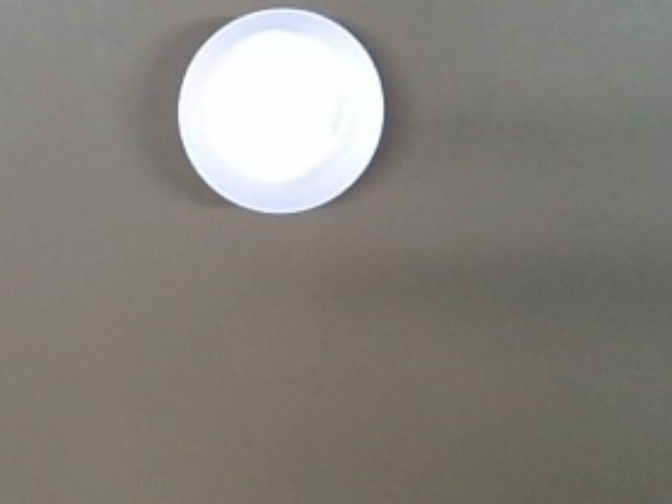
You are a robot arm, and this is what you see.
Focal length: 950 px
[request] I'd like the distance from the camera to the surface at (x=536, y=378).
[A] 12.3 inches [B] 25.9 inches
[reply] B
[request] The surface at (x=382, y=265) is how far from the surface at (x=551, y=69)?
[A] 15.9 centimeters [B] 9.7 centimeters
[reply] A
